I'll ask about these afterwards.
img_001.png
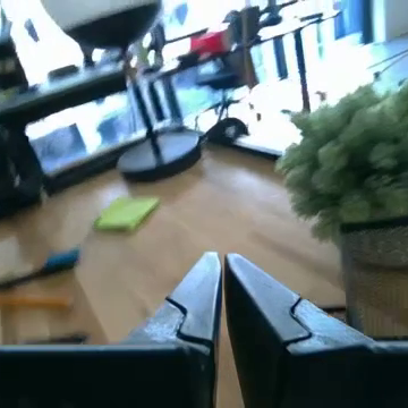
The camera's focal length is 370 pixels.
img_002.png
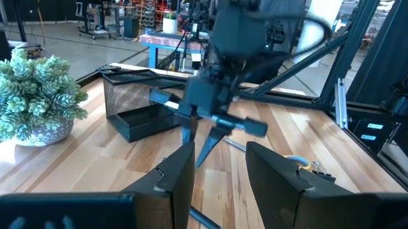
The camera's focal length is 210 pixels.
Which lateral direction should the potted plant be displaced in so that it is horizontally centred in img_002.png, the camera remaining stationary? right
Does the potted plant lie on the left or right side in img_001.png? right
